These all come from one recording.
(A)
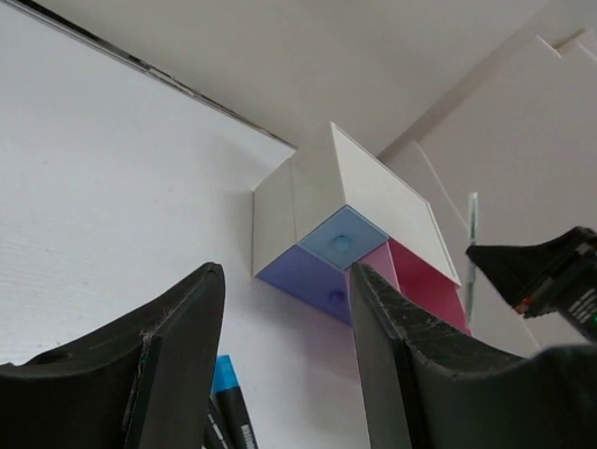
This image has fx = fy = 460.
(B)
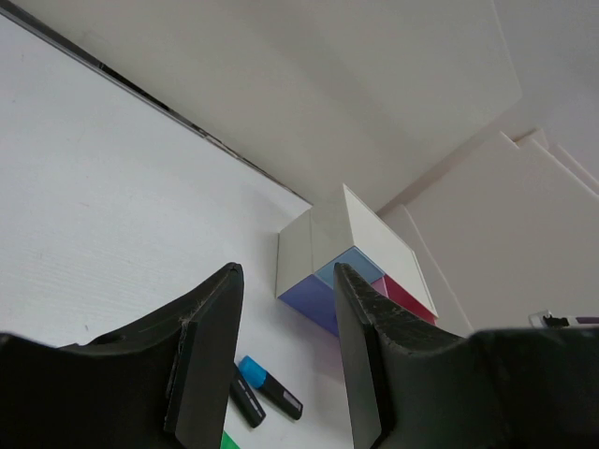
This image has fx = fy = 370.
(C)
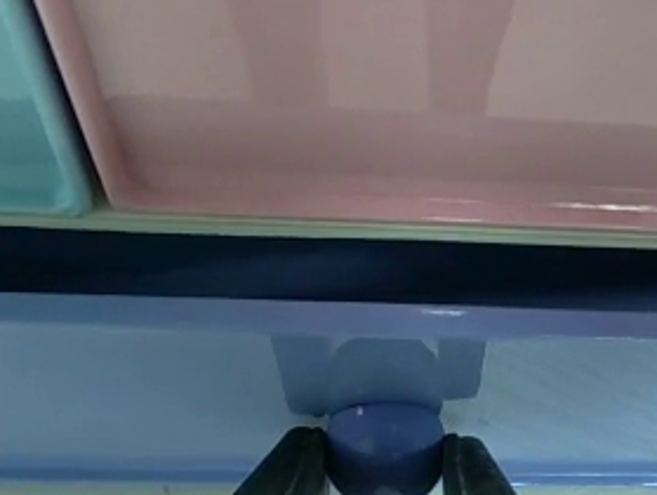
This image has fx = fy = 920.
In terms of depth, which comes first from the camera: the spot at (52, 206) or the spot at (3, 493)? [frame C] The spot at (52, 206).
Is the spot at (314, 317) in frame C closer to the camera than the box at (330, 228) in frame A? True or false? True.
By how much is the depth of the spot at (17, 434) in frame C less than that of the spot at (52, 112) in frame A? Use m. 0.333 meters.
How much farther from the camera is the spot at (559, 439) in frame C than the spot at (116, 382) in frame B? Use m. 0.102 meters.
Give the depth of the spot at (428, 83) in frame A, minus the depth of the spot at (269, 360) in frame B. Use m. 0.431 meters.
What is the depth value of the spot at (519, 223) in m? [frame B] 0.836 meters.
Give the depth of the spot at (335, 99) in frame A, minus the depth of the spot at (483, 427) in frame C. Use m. 0.726 meters.
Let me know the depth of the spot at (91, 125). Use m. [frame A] 0.511 meters.
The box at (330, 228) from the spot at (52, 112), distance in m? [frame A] 0.321 meters.
